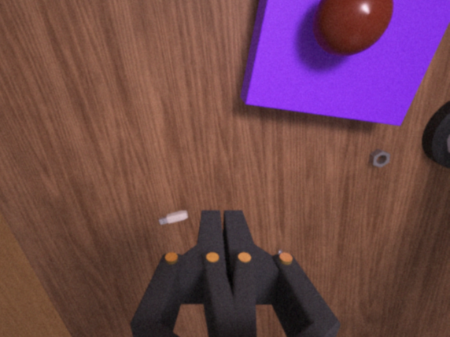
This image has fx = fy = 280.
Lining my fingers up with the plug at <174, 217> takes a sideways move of 5 centimeters to the left.
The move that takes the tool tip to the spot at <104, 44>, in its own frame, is 11 centimeters to the left, 7 centimeters up and 22 centimeters forward.
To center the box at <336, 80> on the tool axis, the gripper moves 12 centimeters to the right and 4 centimeters up.
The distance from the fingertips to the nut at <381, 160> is 31 centimeters.
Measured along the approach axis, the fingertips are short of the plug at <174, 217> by 20 centimeters.
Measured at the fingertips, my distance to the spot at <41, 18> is 30 centimeters.
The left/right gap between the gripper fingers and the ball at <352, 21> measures 10 centimeters to the right.
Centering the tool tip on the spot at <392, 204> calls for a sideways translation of 26 centimeters to the right.
